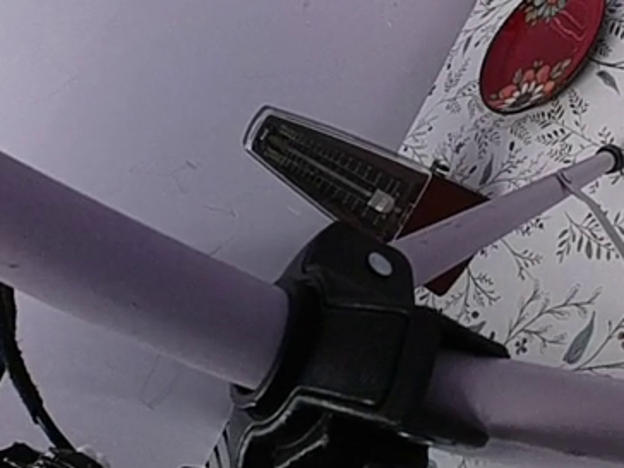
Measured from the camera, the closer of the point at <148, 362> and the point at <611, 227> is the point at <611, 227>.
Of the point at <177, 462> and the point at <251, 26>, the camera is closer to the point at <251, 26>.
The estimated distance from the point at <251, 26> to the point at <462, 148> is 29.6 centimeters.
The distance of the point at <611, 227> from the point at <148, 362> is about 58.5 centimeters.
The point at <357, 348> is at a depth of 8.4 centimeters.
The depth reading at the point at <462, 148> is 55.8 centimeters.
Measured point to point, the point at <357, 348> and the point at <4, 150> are 66.3 centimeters apart.
